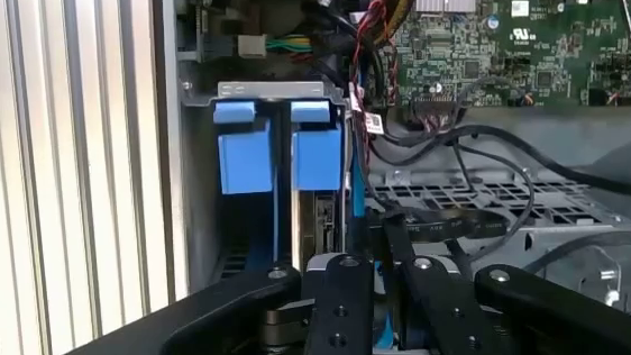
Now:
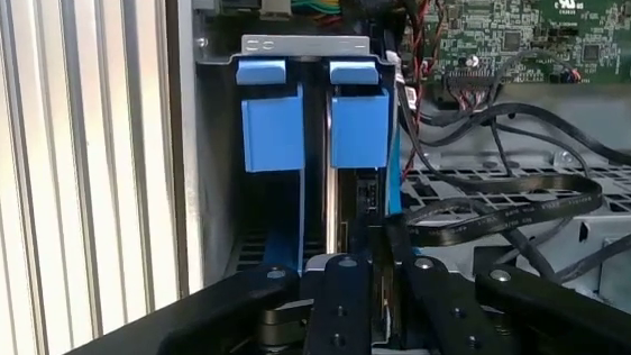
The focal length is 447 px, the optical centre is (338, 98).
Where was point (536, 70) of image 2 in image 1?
[494, 95]
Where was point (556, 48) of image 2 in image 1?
[512, 75]
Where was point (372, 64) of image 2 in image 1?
[325, 105]
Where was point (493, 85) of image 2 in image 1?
[455, 110]
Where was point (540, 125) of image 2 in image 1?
[501, 144]
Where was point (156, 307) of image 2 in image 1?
[151, 313]
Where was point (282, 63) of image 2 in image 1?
[251, 104]
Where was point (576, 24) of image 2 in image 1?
[530, 53]
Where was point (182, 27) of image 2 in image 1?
[168, 79]
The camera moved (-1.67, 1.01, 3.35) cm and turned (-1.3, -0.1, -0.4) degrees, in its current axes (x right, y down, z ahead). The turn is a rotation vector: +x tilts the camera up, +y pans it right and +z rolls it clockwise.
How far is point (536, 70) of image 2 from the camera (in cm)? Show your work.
Same point in image 1: (494, 95)
Lens distortion: small
With the camera's turn undone = (494, 95) rotated by (1.3, 0.1, 0.4) degrees = (495, 86)
Parallax in x = 495 - 536 = -41 px
Pixels from centre = 495 - 338 = 157 px
Depth = (focal length * move right - pixels from centre * move ahead) / parallax = (447 * (-1.67) - 157 * 3.35) / (-41) = (-746.49 - 525.95) / (-41) = -1272.44 / (-41) = 31.0 cm
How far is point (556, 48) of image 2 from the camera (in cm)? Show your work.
Same point in image 1: (512, 75)
Lens distortion: small
With the camera's turn undone = (512, 75) rotated by (1.3, 0.1, 0.4) degrees = (513, 66)
Parallax in x = 513 - 556 = -43 px
Pixels from centre = 513 - 338 = 175 px
Depth = (focal length * move right - pixels from centre * move ahead) / parallax = (447 * (-1.67) - 175 * 3.35) / (-43) = (-746.49 - 586.25) / (-43) = -1332.74 / (-43) = 31.0 cm
